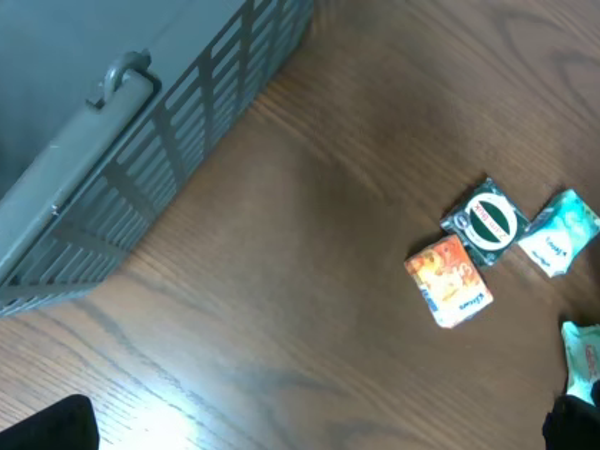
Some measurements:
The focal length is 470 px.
Along the viewing direction, how far away is the package seen at (x=443, y=271) (mm)? A rough figure will do.

428 millimetres

Estimate the gripper-frame move that brings the fingertips to the basket seen at (x=9, y=205). (Unit: mm) A rough figure will do.

114 millimetres to the left, then 15 millimetres up, then 91 millimetres forward

What distance along the pointing axis separates the jaws from the packet seen at (x=566, y=227) (mm)? A rough figure will do.

349 millimetres

Measure the sideways offset of the package seen at (x=443, y=271) from the jaws. (Unit: mm) A rough figure will do.

116 millimetres to the right

Tell me whether the packet seen at (x=566, y=227) sits left of the fingers.

No

